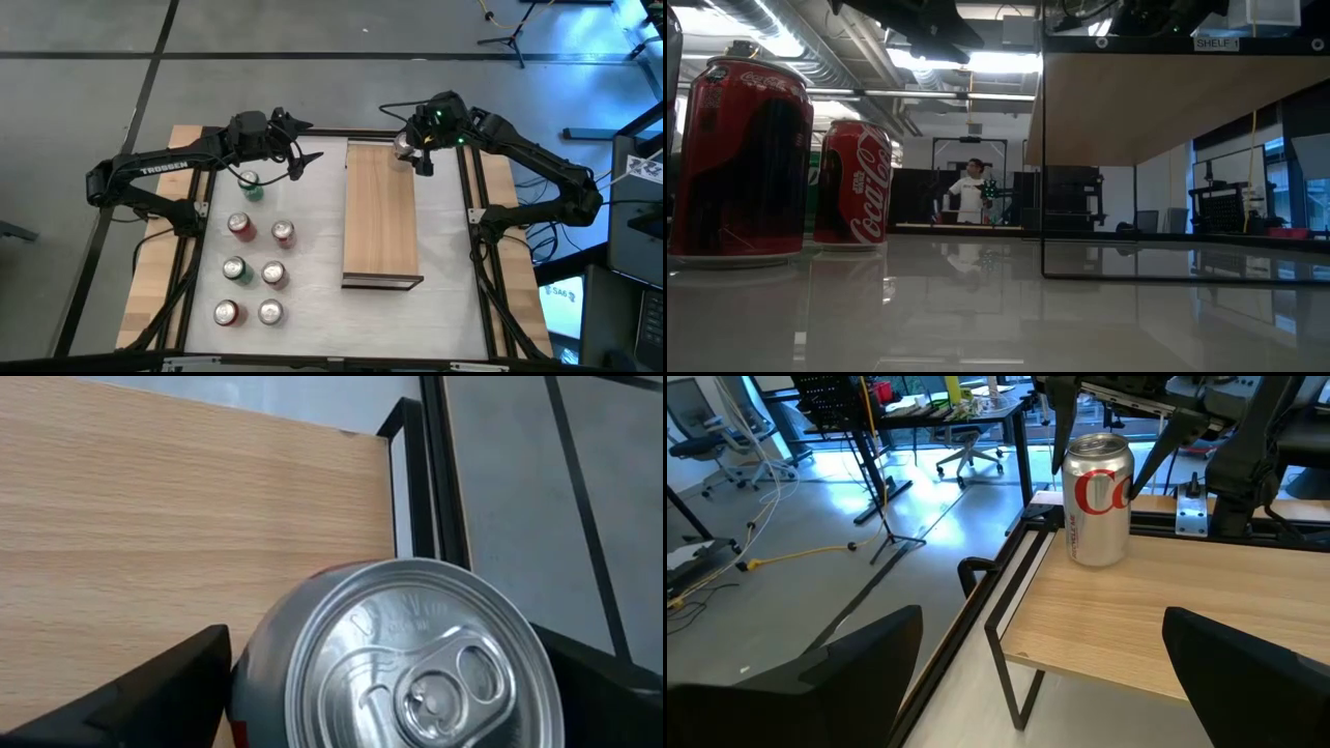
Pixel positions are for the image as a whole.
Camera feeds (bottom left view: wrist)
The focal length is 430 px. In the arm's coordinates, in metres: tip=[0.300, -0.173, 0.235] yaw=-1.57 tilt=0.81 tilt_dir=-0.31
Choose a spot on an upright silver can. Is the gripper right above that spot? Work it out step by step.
Upright silver can: pixel (404, 690)
Where the gripper would land: (371, 648)
Error right in the picture ~ -0.006 m, after correcting for the viewing angle (in raw pixels, the point is right of the landing spot)
Error up in the picture ~ -0.015 m
Picture right, in the arm's axes = (cos(yaw), sin(yaw)) = (cos(-1.57), sin(-1.57)) = (0.001, -1.000)
Picture up, in the arm's axes = (-sin(yaw), cos(yaw)) = (1.000, 0.001)
Move = error right * picture right + error up * picture up = -0.006 * (0.001, -1.000) + (-0.015) * (1.000, 0.001) = (-0.015, 0.006) m
Goal = tip + move = (0.300, -0.173) + (-0.015, 0.006) = (0.285, -0.167) m
Distance to move = sqrt((-0.015)**2 + 0.006**2) = 0.016 m
Lined up (within 0.02 m)? 0.016 < 0.02, so yes
